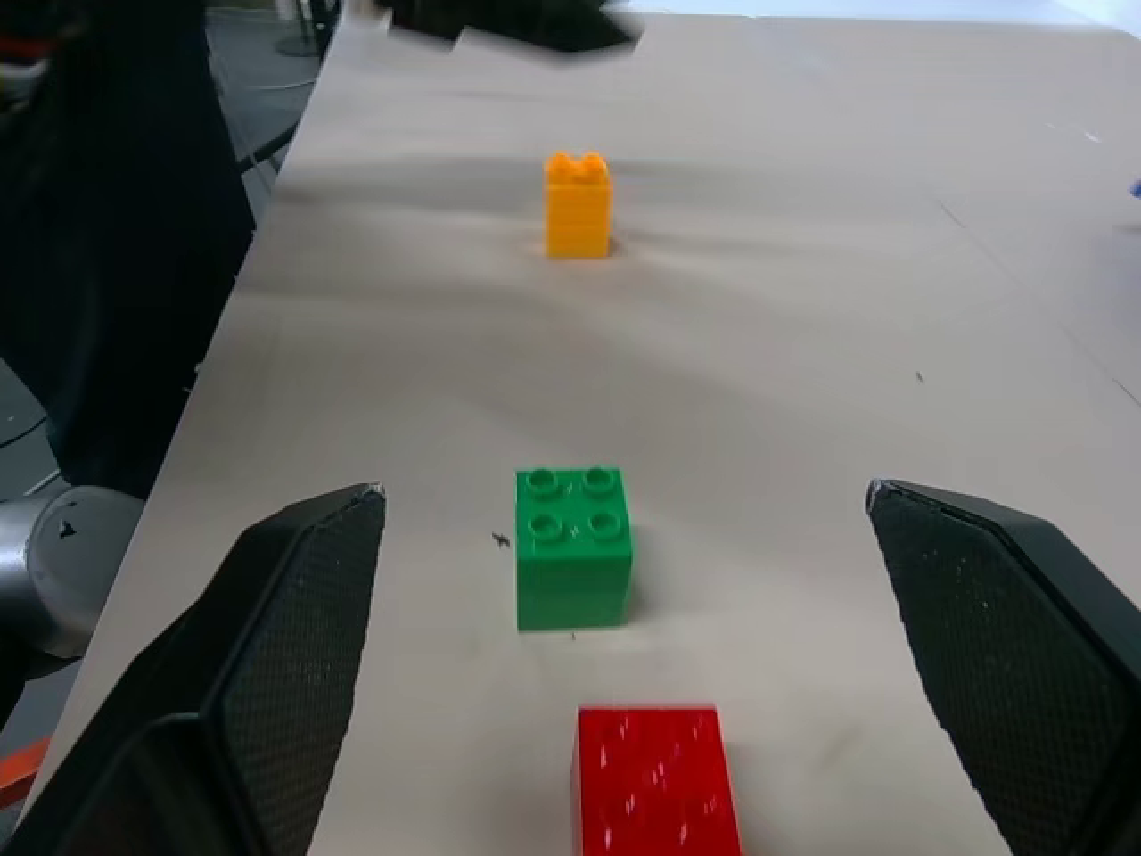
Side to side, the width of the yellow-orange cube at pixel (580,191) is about 2.9 cm.
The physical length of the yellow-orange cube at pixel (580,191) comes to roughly 4.4 cm.
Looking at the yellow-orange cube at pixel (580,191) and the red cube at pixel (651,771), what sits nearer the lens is the red cube.
